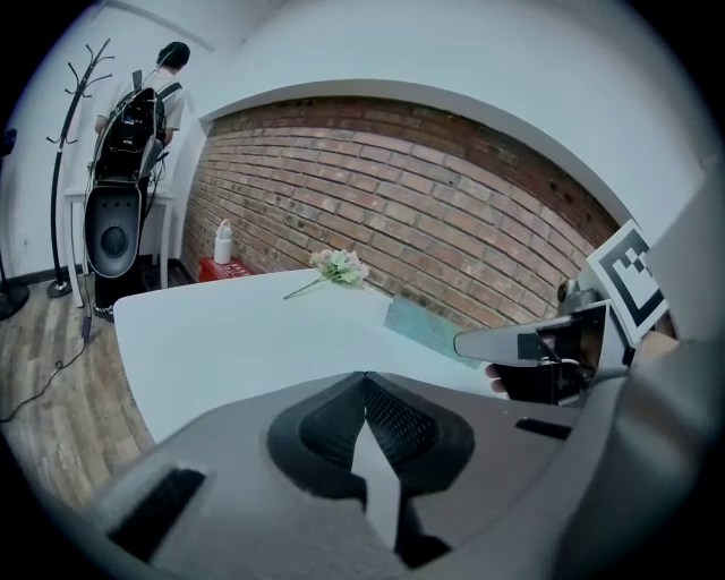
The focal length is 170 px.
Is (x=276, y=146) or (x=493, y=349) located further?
(x=276, y=146)

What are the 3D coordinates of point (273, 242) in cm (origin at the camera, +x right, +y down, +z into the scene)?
(-41.5, -21.6, 73.1)

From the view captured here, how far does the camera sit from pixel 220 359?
0.464ft

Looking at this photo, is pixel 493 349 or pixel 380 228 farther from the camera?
pixel 380 228

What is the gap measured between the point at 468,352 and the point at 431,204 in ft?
1.695

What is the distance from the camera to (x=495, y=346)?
0.368 feet

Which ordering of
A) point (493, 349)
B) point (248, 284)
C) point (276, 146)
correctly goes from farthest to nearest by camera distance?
1. point (276, 146)
2. point (248, 284)
3. point (493, 349)

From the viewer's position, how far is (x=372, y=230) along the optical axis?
1.902 feet

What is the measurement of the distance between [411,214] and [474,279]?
0.294 m

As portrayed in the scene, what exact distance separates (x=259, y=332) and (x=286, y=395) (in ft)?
0.565

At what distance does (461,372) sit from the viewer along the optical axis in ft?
1.034

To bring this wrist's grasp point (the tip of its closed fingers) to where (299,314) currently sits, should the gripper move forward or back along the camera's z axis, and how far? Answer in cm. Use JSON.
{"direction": "forward", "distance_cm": 17.2}

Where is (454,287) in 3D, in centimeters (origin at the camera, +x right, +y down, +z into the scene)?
(30.3, -0.7, 52.0)

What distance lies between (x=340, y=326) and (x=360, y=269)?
0.795 ft

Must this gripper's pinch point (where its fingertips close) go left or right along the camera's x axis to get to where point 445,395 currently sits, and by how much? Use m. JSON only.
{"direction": "right", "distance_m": 0.032}

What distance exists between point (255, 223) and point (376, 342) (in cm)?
84.7

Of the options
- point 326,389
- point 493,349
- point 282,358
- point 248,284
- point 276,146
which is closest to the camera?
point 326,389

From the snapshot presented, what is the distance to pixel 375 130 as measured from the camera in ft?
1.671

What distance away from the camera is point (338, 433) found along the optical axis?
0.071m

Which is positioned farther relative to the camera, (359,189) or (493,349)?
(359,189)

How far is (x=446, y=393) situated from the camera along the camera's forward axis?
2.79 inches

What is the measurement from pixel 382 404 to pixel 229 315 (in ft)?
0.757

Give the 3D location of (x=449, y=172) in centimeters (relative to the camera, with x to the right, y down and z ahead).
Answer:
(28.6, -38.5, 46.4)

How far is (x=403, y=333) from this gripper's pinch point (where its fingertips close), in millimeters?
270

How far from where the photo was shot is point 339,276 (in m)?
0.469

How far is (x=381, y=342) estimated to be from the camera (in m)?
0.307

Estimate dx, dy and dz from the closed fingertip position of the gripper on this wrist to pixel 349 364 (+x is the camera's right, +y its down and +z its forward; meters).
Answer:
(-0.026, 0.052, 0.116)
